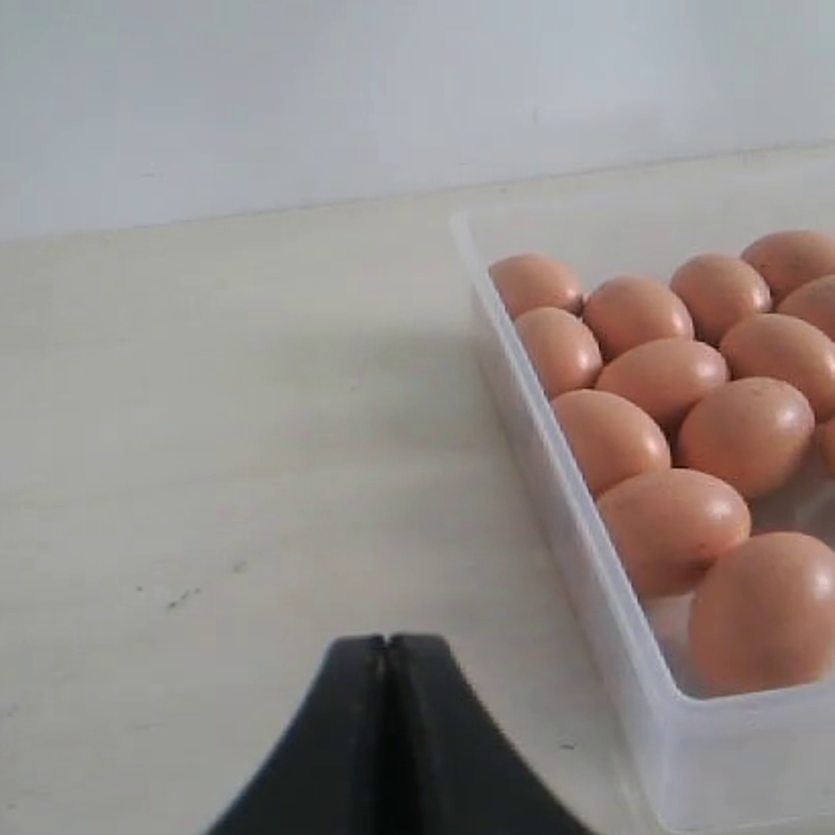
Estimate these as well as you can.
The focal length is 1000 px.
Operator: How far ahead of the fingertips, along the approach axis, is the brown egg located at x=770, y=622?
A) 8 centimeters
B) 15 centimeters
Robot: B)
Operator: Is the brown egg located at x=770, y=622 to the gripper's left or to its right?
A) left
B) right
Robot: B)
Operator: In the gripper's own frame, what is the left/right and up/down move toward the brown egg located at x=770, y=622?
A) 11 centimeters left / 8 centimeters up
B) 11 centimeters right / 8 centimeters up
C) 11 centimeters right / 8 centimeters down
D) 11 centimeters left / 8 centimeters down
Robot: C)
